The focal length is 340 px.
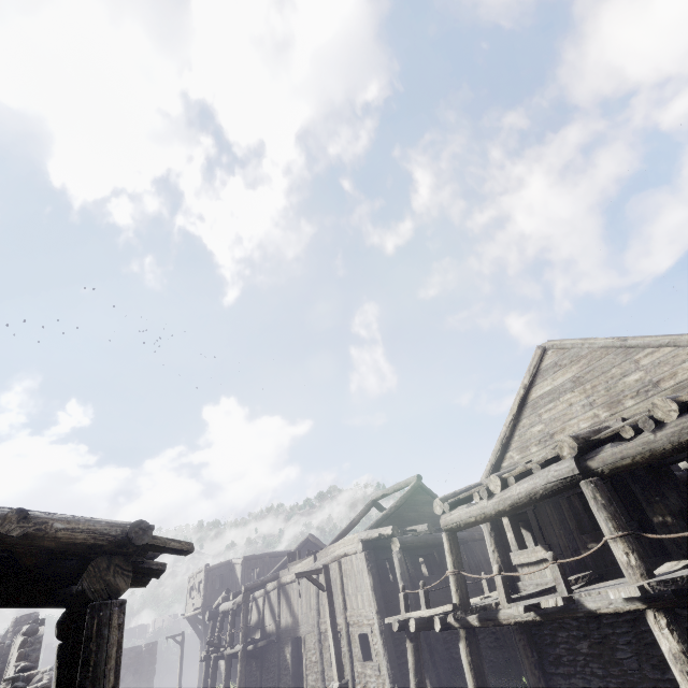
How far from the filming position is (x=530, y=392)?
36.8ft

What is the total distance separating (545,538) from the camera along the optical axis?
9.64 metres

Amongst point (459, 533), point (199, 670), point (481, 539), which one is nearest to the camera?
point (459, 533)

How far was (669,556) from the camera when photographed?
7.28 m

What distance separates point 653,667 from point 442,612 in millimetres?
4301

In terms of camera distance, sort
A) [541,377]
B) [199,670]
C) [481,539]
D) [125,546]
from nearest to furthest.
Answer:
1. [125,546]
2. [541,377]
3. [481,539]
4. [199,670]

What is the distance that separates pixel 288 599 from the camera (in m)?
20.2

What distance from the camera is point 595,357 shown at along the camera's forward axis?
382 inches

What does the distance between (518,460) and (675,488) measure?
3.84 metres

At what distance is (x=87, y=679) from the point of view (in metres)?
3.75

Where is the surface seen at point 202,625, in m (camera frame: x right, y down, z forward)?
(-11.74, 23.35, 28.58)

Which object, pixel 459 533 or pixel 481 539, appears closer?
pixel 459 533

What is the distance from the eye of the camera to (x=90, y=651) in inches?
153

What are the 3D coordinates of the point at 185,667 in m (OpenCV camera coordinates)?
(-29.76, 60.63, 64.56)

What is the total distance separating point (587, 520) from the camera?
8781 mm

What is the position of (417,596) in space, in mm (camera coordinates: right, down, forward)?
(3345, 11450, 15625)

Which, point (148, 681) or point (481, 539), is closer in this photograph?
point (481, 539)

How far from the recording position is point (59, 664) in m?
6.58

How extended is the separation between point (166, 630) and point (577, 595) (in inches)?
3396

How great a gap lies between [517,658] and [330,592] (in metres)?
7.84

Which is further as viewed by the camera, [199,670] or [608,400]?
[199,670]

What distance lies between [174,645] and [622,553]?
82.6 m

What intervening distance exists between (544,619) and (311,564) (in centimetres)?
1516
